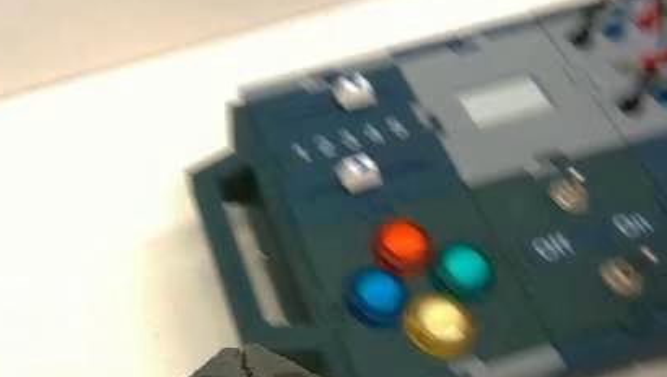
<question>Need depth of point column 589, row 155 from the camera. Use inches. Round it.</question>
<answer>17 inches</answer>
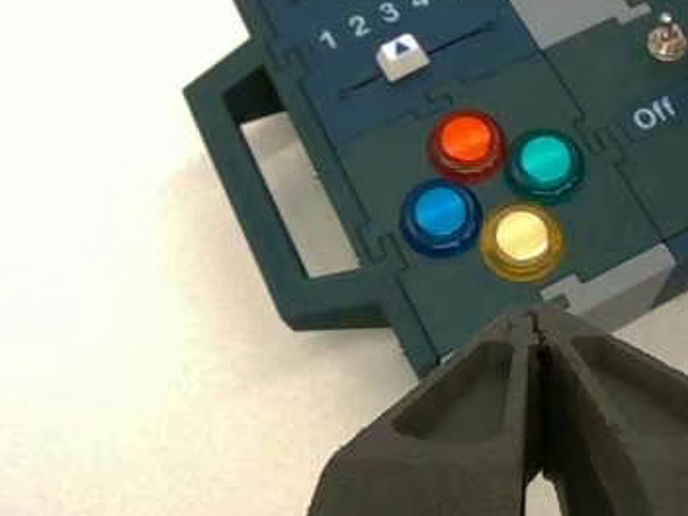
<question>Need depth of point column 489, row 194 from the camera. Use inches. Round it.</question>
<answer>13 inches</answer>
